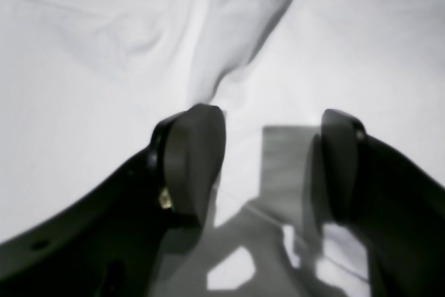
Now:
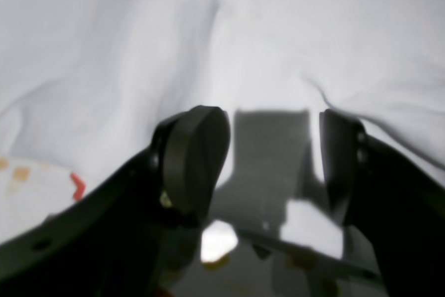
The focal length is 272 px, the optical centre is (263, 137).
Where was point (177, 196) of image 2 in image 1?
on the gripper
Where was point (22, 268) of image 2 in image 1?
on the gripper
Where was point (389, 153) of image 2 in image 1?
on the gripper
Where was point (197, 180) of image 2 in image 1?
on the gripper
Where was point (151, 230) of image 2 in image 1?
on the gripper
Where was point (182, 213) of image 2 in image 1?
on the gripper
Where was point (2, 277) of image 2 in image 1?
on the gripper
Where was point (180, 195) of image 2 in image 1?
on the gripper
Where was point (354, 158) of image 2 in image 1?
on the gripper
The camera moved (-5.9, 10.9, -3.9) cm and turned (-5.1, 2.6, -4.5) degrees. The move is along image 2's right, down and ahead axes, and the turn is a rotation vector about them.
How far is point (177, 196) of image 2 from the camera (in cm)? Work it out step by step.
Match in image 1: it moves with the camera, so can't triangulate
Depth by eye ~ 8.2 cm
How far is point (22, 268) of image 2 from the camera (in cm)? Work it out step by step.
Match in image 1: it moves with the camera, so can't triangulate
Depth by eye ~ 4.6 cm
